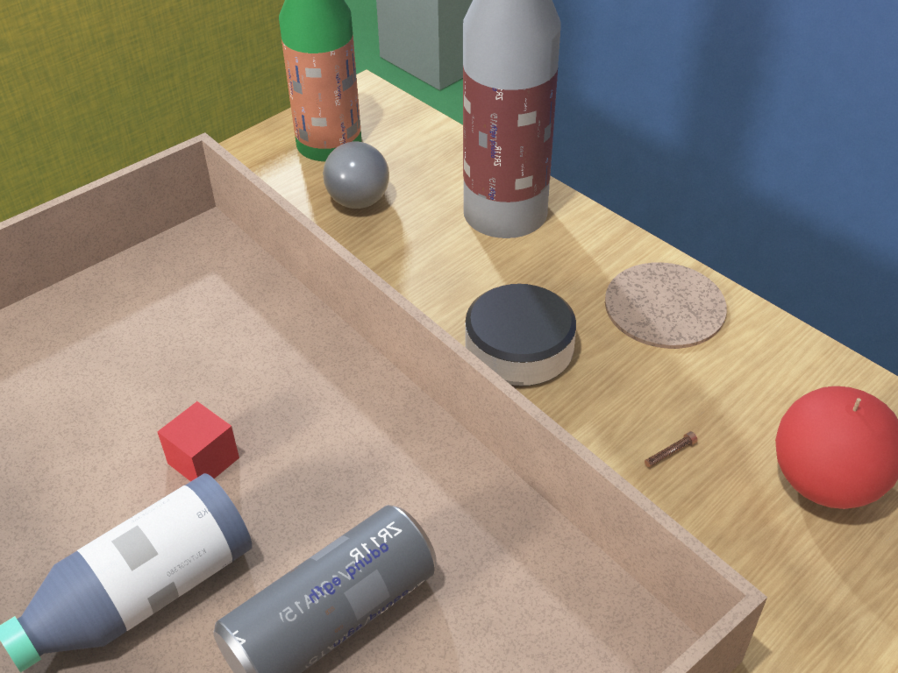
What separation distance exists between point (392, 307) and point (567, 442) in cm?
17.7

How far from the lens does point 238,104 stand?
121.7cm

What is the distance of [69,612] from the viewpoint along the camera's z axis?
0.61 m

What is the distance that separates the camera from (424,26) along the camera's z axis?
2.30 metres

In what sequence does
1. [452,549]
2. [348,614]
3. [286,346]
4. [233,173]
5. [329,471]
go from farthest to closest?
[233,173], [286,346], [329,471], [452,549], [348,614]

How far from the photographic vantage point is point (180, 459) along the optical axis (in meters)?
0.72

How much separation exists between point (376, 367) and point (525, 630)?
247mm

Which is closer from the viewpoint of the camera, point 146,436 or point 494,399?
point 494,399

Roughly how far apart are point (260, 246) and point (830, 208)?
0.57 metres

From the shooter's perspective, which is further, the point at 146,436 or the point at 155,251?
the point at 155,251

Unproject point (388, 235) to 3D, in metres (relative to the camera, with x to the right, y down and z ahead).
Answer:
(-0.053, -0.089, 0.926)

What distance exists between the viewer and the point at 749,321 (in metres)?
0.85

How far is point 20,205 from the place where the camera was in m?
1.08

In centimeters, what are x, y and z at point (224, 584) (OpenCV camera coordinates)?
(-14.5, 16.0, 67.7)

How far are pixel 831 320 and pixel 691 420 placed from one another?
44.3 cm

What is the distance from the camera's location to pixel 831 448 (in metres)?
0.67

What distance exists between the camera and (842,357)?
817 mm
